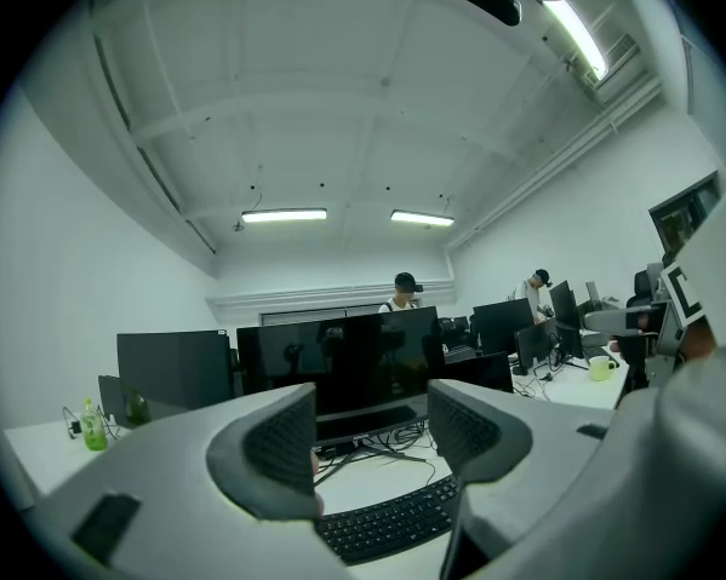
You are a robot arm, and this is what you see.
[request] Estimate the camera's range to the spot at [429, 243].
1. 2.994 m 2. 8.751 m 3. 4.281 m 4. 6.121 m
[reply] 3
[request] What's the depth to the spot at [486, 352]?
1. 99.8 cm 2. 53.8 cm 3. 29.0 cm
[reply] 1
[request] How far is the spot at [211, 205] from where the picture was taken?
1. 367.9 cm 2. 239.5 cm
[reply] 2
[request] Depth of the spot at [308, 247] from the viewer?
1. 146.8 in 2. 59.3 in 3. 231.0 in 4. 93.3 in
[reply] 1
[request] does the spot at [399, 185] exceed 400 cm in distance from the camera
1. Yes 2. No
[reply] 2
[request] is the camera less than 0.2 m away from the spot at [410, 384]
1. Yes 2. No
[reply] 2
